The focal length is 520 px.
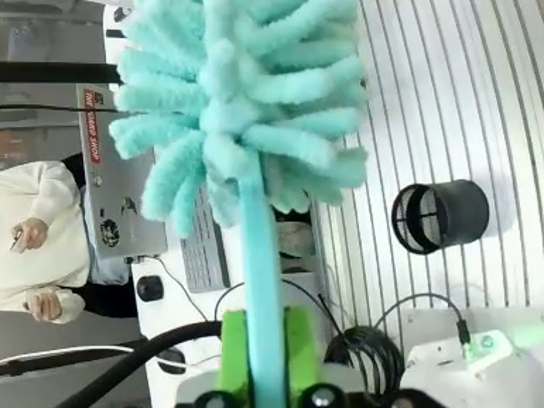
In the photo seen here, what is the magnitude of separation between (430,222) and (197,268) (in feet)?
1.669

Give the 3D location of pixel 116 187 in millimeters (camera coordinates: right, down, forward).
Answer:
(-285, -31, 917)

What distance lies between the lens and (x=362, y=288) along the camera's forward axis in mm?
736

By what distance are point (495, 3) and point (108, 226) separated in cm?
71.9

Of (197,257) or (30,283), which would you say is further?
(30,283)

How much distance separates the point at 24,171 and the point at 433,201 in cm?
131.6

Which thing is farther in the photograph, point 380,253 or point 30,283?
point 30,283

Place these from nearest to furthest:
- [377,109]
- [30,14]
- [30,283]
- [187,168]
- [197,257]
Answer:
[187,168]
[377,109]
[197,257]
[30,283]
[30,14]

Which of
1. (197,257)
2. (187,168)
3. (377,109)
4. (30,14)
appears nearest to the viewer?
(187,168)

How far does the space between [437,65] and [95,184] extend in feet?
1.997

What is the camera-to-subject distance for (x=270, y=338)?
0.403 feet

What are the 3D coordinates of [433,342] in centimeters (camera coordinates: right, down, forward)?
(21.0, 17.5, 62.4)

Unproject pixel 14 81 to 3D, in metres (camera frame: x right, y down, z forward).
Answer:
(-0.214, -0.105, 0.386)

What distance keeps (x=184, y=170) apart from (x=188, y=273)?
86.8 centimetres

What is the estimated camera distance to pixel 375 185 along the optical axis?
0.719 metres

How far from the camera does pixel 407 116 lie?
2.183ft

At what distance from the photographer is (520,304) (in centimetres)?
53.2

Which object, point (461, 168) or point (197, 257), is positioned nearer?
point (461, 168)

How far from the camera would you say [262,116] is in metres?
0.123

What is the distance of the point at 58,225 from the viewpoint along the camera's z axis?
1.452m

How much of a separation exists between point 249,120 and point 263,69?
14 millimetres

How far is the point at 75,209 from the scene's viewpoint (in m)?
1.488

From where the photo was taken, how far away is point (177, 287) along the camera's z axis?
105.2cm
